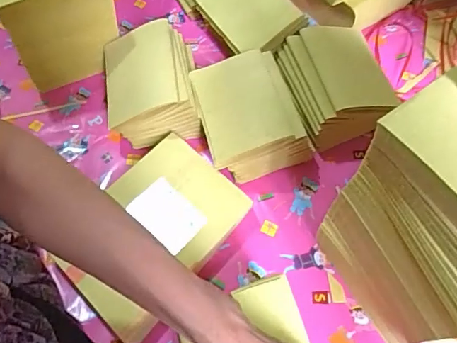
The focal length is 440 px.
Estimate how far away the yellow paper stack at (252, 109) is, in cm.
66.6
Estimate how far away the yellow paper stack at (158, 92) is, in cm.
67.6
